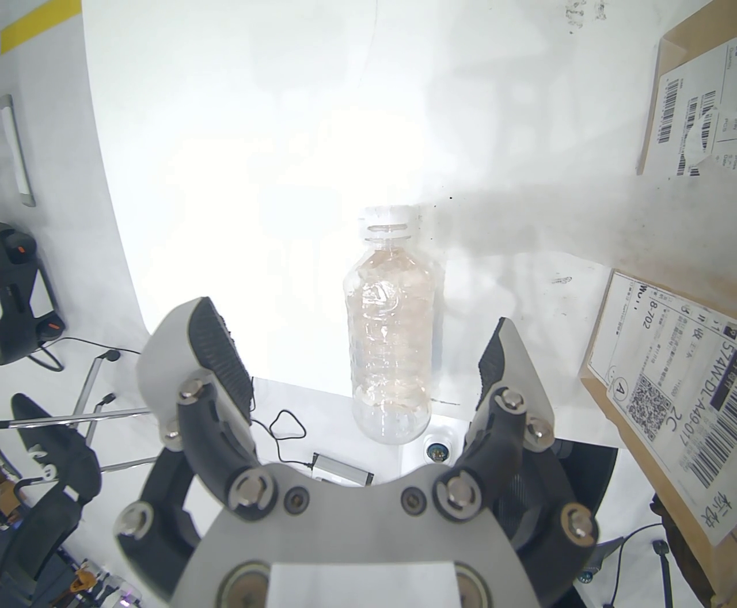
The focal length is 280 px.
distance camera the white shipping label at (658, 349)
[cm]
Roughly 14.8 cm.
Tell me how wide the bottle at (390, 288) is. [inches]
Roughly 2.5 in.
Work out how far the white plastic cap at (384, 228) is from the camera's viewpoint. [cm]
I'd estimate 17.8 cm.
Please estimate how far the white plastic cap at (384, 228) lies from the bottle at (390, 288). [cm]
The distance is about 4.0 cm.
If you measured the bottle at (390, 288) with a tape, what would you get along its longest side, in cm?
Around 18.7 cm, longest side.
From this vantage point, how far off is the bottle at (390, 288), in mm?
Estimated at 191 mm.
